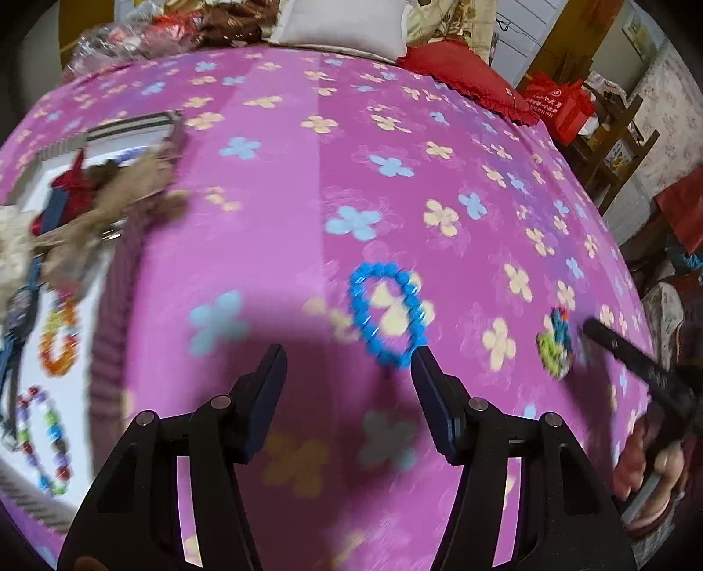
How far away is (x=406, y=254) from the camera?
0.199 meters

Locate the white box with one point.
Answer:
[110, 156]

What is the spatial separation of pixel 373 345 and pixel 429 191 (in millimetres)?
166

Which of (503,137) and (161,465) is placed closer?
(161,465)

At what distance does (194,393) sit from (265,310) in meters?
0.064

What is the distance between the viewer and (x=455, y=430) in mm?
65

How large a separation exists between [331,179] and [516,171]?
32.5 cm

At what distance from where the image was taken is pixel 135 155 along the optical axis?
17.7 cm

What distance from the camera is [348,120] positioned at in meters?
0.276

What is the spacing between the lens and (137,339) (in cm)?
12.4

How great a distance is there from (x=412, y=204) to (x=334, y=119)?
0.149 m

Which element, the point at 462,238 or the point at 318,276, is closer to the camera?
the point at 318,276

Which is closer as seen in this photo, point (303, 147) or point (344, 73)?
point (303, 147)

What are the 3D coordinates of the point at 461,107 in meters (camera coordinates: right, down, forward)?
(0.231, -0.364, 0.426)

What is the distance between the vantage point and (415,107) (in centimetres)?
35.0

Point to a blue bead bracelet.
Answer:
[387,314]

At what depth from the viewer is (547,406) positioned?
167 mm

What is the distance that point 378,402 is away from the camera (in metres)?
0.145

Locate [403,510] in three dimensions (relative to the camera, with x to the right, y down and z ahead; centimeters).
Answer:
(3.2, 13.0, 11.5)
